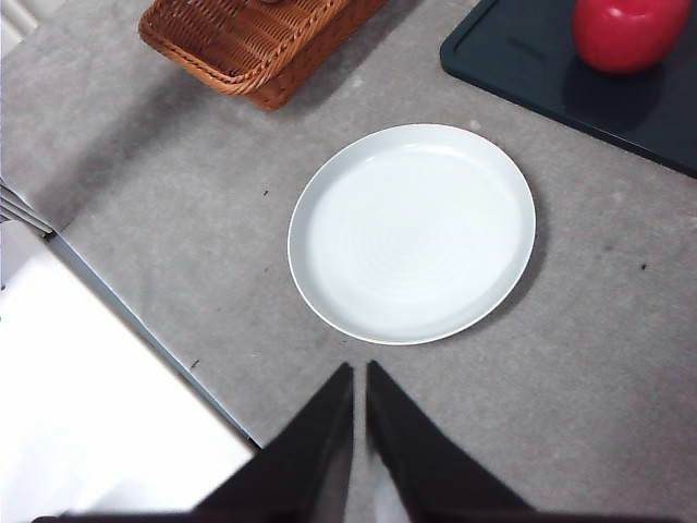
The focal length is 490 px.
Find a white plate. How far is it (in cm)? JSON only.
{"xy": [412, 231], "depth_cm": 38.0}
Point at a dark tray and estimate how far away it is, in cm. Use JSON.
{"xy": [512, 48], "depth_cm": 42.9}
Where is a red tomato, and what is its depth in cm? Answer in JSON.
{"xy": [621, 35], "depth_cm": 34.4}
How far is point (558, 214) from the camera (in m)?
0.358
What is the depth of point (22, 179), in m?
0.539
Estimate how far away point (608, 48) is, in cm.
35.5
